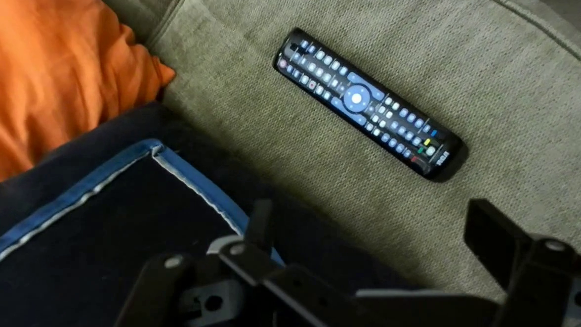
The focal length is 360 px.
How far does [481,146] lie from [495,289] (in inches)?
5.12

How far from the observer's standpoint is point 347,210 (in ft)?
1.18

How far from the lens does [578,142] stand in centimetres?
29.8

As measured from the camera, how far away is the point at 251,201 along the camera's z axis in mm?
308

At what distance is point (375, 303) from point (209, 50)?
1.245ft

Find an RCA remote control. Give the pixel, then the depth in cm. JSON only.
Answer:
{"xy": [370, 104], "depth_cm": 32.8}

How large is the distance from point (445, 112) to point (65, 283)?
32.2 centimetres

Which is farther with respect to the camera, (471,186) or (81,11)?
(81,11)

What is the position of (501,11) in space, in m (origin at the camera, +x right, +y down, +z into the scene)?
(0.189, -0.137, 0.321)

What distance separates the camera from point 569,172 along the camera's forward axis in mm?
300

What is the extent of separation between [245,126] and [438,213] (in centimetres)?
21.7

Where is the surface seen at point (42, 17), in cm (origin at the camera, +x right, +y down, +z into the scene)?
(-24.8, -14.6, 37.3)

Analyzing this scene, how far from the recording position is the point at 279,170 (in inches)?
15.26

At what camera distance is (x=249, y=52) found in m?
0.40

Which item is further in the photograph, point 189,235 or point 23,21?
point 23,21

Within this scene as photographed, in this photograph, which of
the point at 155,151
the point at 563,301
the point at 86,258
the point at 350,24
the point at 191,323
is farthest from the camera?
the point at 350,24

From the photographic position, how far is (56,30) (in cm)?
37.5

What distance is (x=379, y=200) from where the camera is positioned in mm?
346

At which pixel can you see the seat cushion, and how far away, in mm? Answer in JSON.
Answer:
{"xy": [503, 82], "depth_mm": 314}
